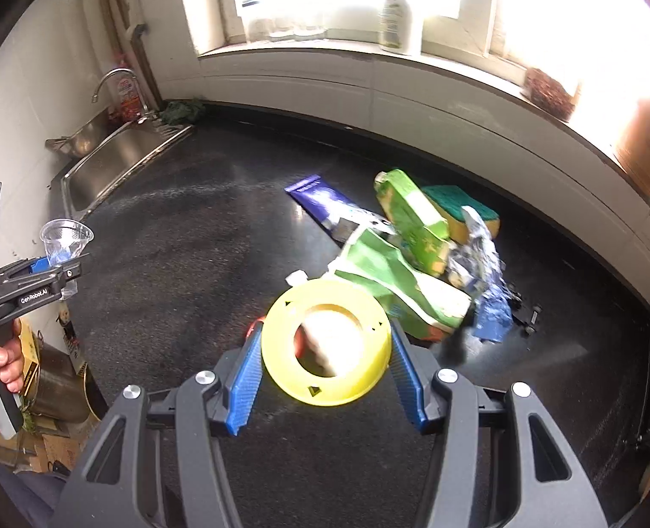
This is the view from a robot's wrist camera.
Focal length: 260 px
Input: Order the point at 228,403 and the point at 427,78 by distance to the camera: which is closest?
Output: point at 228,403
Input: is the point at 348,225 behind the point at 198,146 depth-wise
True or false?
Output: false
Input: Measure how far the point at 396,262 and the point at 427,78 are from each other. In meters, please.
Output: 0.242
